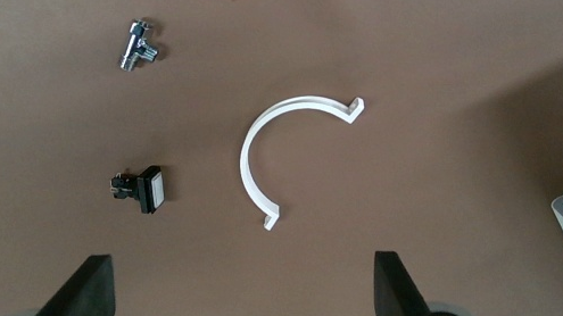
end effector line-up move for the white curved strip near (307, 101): Right 4.9 cm, up 2.3 cm.
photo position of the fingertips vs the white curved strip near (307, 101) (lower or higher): Lower.
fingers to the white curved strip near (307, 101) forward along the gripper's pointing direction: 35.4 cm.
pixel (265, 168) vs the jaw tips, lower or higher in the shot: Higher.
